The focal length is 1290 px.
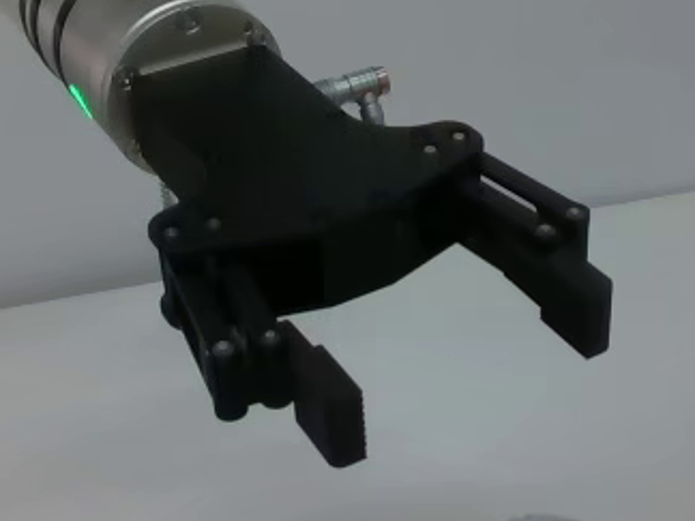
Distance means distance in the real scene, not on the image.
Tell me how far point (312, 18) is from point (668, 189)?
281mm

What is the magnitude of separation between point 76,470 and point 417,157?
34.4cm

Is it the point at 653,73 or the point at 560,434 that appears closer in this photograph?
the point at 560,434

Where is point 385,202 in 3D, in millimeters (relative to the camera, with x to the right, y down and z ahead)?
(9, -14, 303)

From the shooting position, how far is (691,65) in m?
0.873

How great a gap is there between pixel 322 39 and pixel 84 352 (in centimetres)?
24.8

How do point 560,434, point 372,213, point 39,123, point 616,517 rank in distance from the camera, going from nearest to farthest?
point 372,213 < point 616,517 < point 560,434 < point 39,123

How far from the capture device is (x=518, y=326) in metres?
0.710

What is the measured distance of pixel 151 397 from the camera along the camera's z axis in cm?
67.4

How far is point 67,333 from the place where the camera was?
0.769 metres

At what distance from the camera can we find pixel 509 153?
874 mm

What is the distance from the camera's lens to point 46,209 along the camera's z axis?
2.706 ft

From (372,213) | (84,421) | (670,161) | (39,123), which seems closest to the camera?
(372,213)

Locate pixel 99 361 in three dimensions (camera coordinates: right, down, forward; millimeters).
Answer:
(-135, 55, 723)

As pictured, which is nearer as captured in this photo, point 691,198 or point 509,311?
point 509,311

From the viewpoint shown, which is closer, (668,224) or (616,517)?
(616,517)

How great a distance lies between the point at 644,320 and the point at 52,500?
321 mm

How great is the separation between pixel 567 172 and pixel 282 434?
1.154ft

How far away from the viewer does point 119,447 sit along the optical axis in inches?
24.61

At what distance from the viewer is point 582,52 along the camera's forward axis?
85.7 centimetres

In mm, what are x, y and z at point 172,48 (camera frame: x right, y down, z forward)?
(-49, -60, 364)

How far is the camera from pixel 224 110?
34.0 cm

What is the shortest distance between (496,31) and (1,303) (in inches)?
14.30
